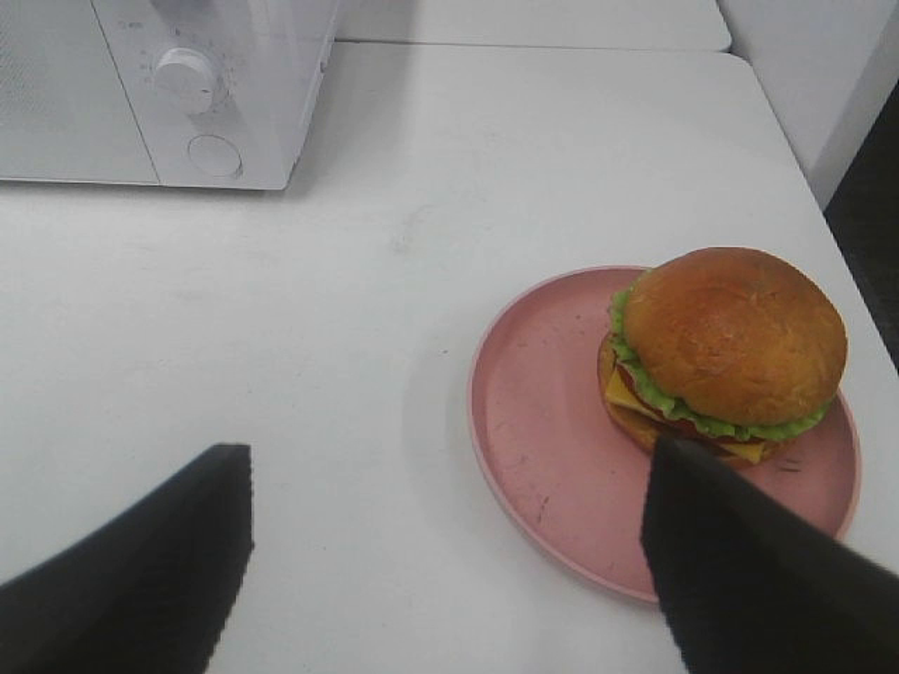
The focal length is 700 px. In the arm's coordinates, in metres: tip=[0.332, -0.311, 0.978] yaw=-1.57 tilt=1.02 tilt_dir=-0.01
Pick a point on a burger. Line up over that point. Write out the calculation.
Burger: at (729, 353)
Spot straight below the gripper: below the image
Error right in the image ≈ 0.132 m
Error up in the image ≈ 0.128 m
Image right, in the arm's axes = (cos(yaw), sin(yaw)) = (cos(-1.57), sin(-1.57)) = (0.001, -1.000)
Image up, in the arm's axes = (-sin(yaw), cos(yaw)) = (1.000, 0.001)
Move = error right × image right + error up × image up = 0.132 × (0.001, -1.000) + 0.128 × (1.000, 0.001) = (0.128, -0.132) m
Target = tip + move = (0.332, -0.311) + (0.128, -0.132) = (0.460, -0.443) m
Distance to move = √(0.128² + (-0.132)²) = 0.184 m
Lined up to begin with (within 0.02 m)? 0.184 ≥ 0.02, so no
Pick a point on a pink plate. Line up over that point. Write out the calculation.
Pink plate: at (549, 435)
Spot straight below the gripper: below the image
Error right in the image ≈ 0.064 m
Error up in the image ≈ 0.134 m
Image right, in the arm's axes = (cos(yaw), sin(yaw)) = (cos(-1.57), sin(-1.57)) = (0.001, -1.000)
Image up, in the arm's axes = (-sin(yaw), cos(yaw)) = (1.000, 0.001)
Move = error right × image right + error up × image up = 0.064 × (0.001, -1.000) + 0.134 × (1.000, 0.001) = (0.134, -0.064) m
Target = tip + move = (0.332, -0.311) + (0.134, -0.064) = (0.466, -0.375) m
Distance to move = √(0.134² + (-0.064)²) = 0.148 m
Lined up to begin with (within 0.02 m)? 0.148 ≥ 0.02, so no
